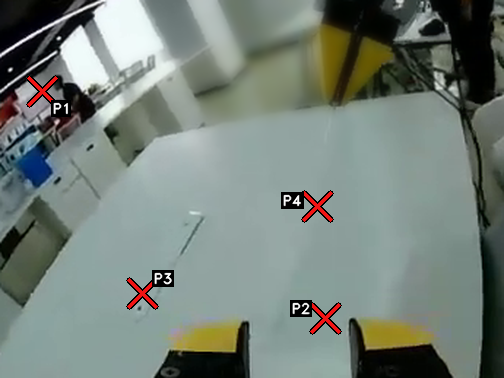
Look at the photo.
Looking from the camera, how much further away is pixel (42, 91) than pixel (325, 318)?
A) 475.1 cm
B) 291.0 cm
A
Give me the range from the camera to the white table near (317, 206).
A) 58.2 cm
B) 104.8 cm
A
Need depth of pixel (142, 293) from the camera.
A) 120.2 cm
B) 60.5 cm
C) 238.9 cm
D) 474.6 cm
B
